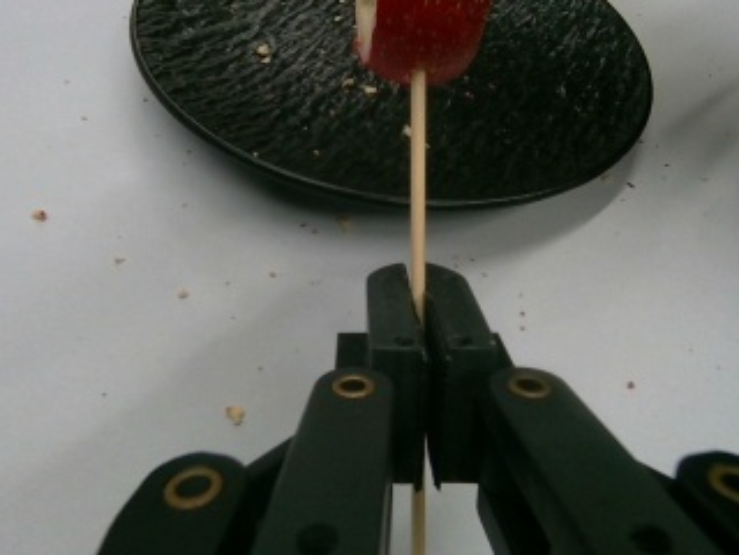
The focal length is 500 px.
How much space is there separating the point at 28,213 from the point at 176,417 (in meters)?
0.09

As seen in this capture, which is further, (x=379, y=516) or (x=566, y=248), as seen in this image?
(x=566, y=248)

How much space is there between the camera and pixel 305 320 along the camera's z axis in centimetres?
14.7

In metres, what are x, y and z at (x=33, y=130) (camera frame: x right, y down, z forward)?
(-0.121, -0.053, 0.177)

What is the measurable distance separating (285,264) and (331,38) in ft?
0.38

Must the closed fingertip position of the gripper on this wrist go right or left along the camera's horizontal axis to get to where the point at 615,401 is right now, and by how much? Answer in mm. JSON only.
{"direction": "right", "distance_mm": 63}

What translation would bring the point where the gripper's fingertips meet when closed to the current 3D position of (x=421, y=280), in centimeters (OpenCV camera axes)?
(0.2, -0.7, -1.9)

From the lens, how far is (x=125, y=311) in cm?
14.2

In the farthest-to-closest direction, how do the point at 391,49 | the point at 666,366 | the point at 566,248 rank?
the point at 566,248 > the point at 666,366 > the point at 391,49

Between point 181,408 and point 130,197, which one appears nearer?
point 181,408

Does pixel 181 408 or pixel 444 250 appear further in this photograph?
pixel 444 250

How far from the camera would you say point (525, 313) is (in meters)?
0.16

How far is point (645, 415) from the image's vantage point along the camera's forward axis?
0.469 ft

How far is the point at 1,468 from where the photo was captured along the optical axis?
116 millimetres

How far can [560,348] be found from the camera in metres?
0.15

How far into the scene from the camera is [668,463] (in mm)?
135

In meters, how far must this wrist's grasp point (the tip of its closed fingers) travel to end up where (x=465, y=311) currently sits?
0.03

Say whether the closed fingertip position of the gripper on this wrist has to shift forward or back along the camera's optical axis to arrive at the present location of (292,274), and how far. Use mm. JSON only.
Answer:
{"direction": "forward", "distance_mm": 42}

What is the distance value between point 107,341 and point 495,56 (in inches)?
7.54

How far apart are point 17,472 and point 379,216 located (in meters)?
0.12

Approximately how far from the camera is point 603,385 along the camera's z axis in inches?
5.78

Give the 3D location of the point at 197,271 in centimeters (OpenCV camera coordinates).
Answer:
(-5.3, -0.2, 15.2)

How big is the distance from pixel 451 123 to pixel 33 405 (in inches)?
6.34

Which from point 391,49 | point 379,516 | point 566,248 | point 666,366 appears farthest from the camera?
point 566,248

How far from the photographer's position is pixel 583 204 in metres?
0.19

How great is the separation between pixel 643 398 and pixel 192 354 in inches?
5.08

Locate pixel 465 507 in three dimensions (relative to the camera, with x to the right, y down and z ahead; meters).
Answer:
(0.021, 0.051, 0.112)
